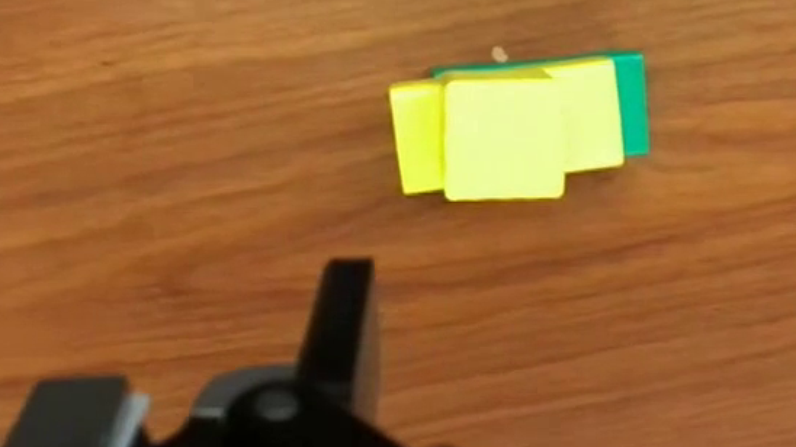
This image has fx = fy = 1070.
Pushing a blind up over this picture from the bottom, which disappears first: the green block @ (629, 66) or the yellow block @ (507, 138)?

the yellow block

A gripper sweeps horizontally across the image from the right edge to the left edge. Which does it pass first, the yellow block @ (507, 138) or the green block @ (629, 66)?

the green block

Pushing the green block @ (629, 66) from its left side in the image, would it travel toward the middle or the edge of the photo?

the edge

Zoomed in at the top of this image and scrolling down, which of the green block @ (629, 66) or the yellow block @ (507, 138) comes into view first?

the green block

